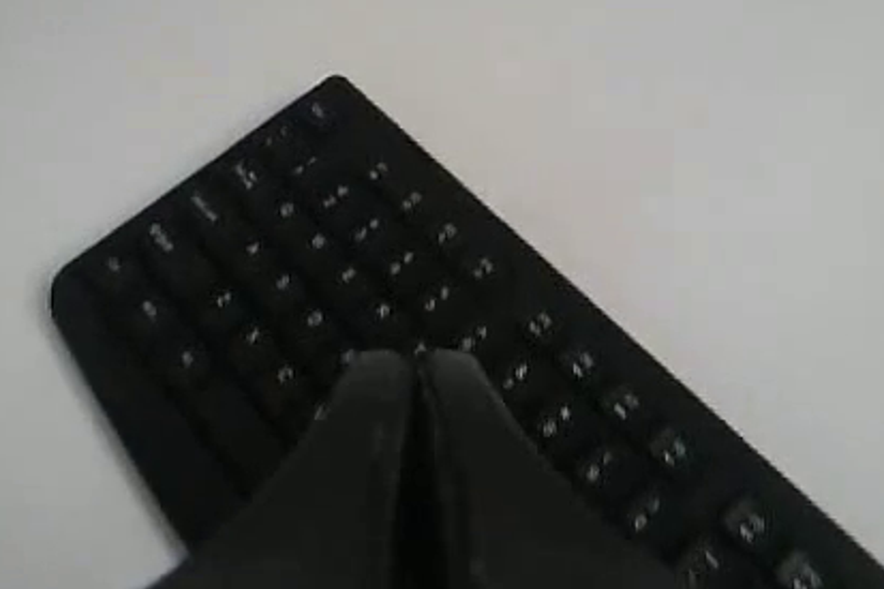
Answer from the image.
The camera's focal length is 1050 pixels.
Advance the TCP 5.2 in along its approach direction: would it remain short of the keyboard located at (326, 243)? yes
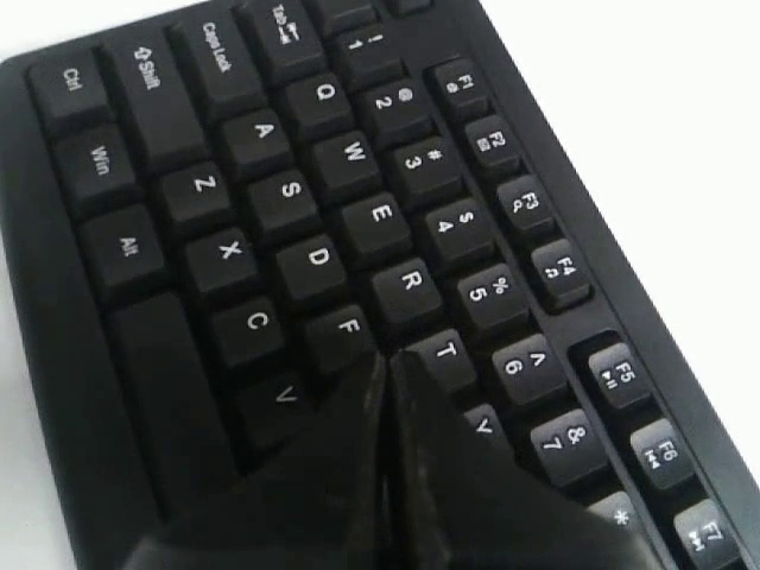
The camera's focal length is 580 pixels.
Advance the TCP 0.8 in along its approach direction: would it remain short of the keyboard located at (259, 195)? yes
